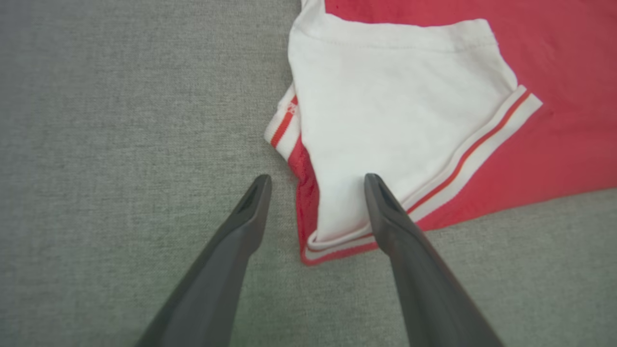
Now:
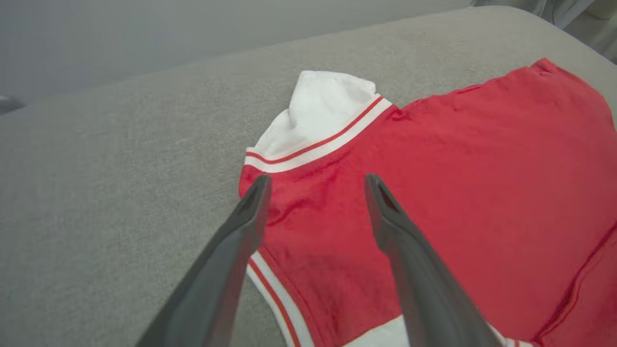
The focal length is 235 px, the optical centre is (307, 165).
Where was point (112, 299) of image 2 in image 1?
[175, 40]
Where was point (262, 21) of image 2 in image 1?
out of view
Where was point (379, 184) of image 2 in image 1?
on the gripper
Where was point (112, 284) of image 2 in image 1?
[178, 27]
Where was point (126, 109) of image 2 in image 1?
out of view
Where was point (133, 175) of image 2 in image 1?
out of view
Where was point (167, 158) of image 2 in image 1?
out of view
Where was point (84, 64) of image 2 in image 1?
out of view
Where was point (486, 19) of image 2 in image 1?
out of view
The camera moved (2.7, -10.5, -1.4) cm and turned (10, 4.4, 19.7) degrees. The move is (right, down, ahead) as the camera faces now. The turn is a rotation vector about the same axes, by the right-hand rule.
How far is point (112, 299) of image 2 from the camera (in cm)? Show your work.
Match in image 1: (175, 40)
Lens distortion: too large to triangulate
Depth ~ 14.6 cm
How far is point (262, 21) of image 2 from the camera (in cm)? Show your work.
Match in image 1: out of view, so can't triangulate
Depth ~ 49.6 cm
